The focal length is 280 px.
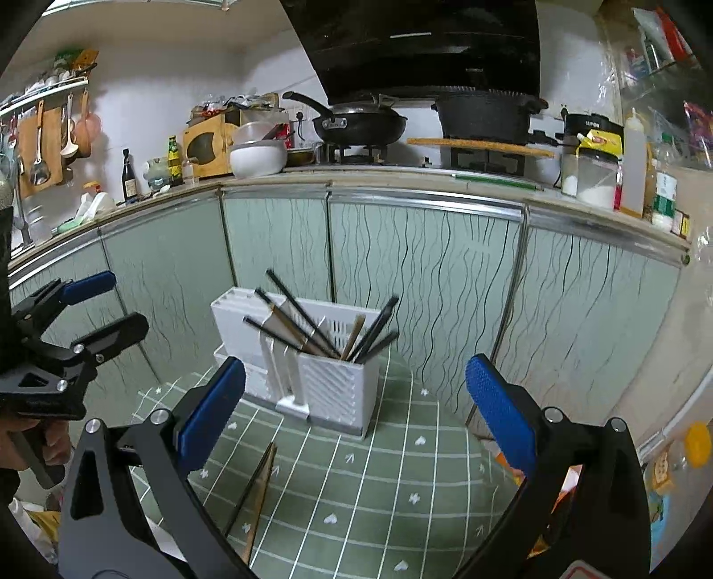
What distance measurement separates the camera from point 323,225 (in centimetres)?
68.2

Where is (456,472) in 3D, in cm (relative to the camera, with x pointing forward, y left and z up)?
(29.6, -14.3, -26.2)

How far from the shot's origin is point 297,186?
2.196ft

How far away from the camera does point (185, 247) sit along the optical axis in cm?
76.6

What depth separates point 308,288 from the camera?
799 millimetres

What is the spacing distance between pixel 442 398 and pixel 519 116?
82.8 cm

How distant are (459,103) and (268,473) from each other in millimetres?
904

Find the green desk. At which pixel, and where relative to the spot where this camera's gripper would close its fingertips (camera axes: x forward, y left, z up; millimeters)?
(378,489), offset (158, -32, -234)

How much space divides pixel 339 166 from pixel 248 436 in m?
0.69

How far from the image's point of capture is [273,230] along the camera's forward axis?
773mm

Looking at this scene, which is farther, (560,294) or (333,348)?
(560,294)

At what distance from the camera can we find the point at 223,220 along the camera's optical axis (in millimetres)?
880

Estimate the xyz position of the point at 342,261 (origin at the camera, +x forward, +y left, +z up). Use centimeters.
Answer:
(70.0, 3.0, 6.1)

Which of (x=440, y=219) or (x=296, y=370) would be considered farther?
(x=440, y=219)

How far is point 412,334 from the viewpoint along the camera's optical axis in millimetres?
683

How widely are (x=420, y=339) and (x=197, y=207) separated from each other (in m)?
0.80

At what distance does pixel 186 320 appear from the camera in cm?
82.1

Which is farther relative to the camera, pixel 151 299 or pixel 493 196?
pixel 151 299

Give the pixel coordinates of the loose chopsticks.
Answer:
(260,502)
